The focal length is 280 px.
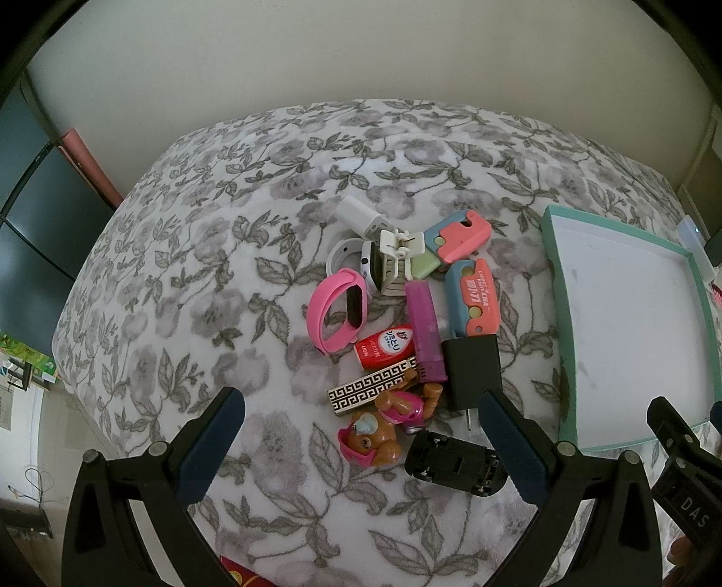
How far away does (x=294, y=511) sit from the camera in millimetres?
175

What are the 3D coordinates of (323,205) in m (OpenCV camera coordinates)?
(-0.043, -0.123, 0.307)

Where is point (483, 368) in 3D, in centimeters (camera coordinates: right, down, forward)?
(8.6, 4.0, 17.7)

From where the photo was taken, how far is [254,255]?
0.29 m

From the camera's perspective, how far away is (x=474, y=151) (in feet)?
0.97

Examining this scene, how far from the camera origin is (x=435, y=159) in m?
0.31

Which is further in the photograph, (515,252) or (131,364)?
(131,364)

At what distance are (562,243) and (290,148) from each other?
1.338ft

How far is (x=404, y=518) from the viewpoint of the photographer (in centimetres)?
16.3

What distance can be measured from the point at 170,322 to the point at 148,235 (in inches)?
8.92

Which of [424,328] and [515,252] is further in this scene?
[515,252]

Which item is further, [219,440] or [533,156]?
[533,156]

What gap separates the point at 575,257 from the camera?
22.2 cm

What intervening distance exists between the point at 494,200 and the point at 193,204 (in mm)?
441

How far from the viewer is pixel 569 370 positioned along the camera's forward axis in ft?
0.55

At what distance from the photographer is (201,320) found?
10.55 inches

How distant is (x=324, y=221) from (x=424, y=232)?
11.5 centimetres

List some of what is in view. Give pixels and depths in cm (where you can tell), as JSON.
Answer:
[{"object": "puppy toy", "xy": [384, 434], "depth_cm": 16.6}, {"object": "white clip", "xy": [400, 262], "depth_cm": 21.9}, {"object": "black toy car", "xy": [456, 461], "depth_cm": 15.6}, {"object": "dark cabinet", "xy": [36, 203]}, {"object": "black charger", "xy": [472, 373], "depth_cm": 17.7}, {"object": "purple stick", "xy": [424, 328], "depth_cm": 19.6}]
